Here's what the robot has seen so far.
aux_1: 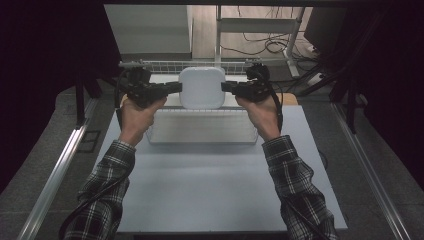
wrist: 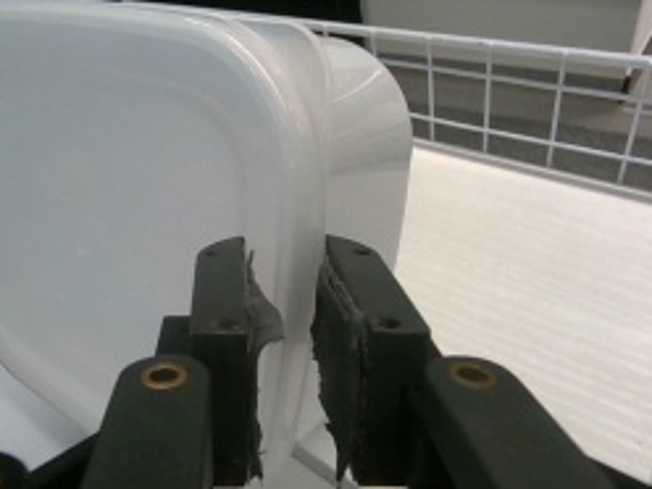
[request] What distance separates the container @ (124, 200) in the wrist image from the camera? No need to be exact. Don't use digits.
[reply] fourteen centimetres
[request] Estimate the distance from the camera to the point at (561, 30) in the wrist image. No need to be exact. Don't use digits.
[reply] one hundred sixty centimetres
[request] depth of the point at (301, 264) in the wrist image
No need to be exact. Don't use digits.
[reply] ten centimetres
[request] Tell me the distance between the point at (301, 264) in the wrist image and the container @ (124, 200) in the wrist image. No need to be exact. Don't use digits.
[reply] six centimetres
